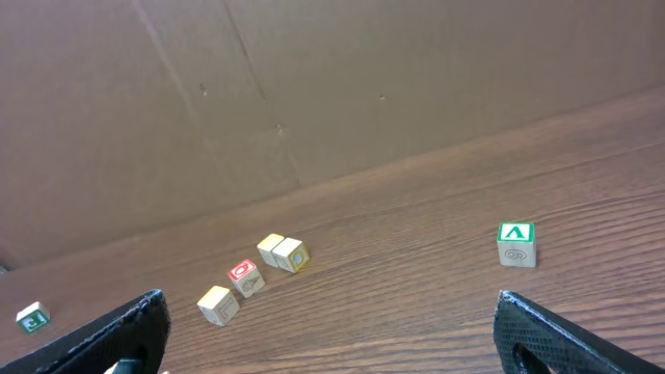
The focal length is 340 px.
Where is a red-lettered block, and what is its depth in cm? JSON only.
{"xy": [247, 281], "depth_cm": 40.8}
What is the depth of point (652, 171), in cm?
35.9
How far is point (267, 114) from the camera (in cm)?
59.8
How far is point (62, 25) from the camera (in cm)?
55.8
